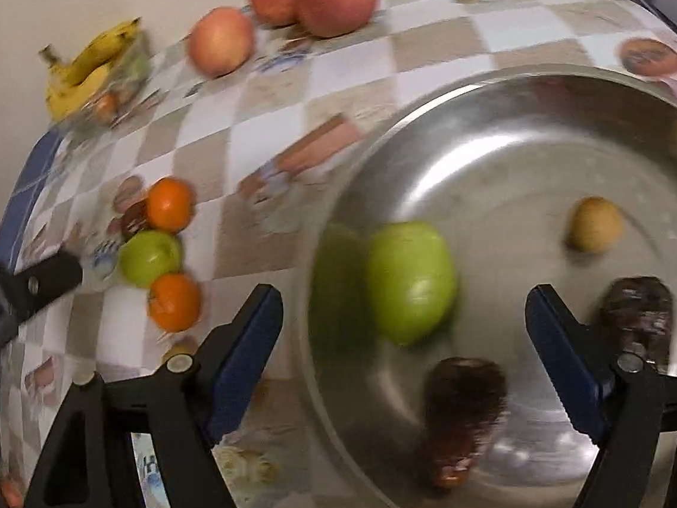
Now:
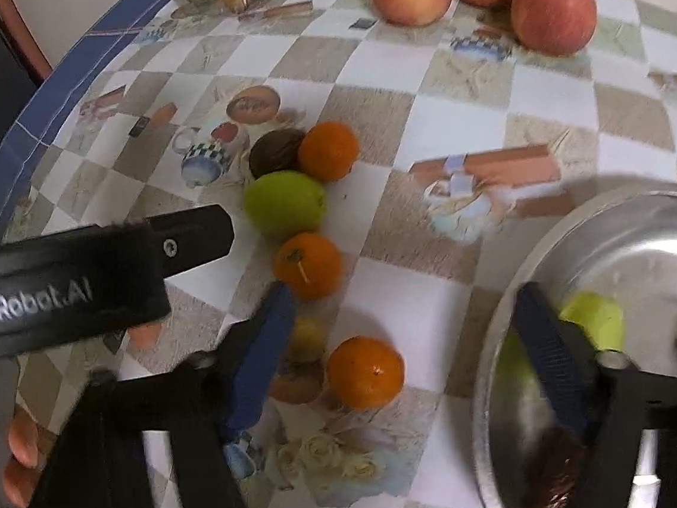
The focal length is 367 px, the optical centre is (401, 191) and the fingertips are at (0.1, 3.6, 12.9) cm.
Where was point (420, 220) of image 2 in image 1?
[251, 228]
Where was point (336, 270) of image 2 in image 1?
[199, 298]
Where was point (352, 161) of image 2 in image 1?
[192, 204]
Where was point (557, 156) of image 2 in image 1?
[353, 117]
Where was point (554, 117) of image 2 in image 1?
[349, 85]
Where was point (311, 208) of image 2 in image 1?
[161, 253]
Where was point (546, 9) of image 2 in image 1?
out of view
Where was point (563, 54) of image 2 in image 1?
[358, 26]
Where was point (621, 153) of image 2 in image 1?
[423, 81]
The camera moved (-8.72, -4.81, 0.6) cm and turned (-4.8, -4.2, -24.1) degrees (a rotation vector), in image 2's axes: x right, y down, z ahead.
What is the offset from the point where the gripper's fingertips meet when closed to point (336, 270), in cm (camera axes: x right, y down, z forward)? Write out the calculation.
In image 1: (199, 298)
Lens distortion: too large to triangulate
Depth ~ 18.4 cm
Right of the camera ~ -3.4 cm
Down from the camera ~ 4.1 cm
From the fingertips = (right, down, depth) - fingertips = (-3.4, 4.1, 18.4) - (0.1, 3.6, 12.9) = (-3.5, 0.5, 5.5) cm
Is that point where the fingertips would close? no
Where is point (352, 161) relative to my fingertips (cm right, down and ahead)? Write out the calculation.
In image 1: (192, 204)
Lens distortion: too large to triangulate
Depth ~ 21.8 cm
Right of the camera = (x - centre x) * depth / focal length = (352 - 401) * 21.8 / 367 = -2.9 cm
Down from the camera = (y - centre y) * depth / focal length = (161 - 191) * 21.8 / 367 = -1.8 cm
From the fingertips = (right, down, depth) - fingertips = (-2.9, -1.8, 21.8) - (0.1, 3.6, 12.9) = (-3.0, -5.4, 8.9) cm
Is that point where the fingertips would close? no
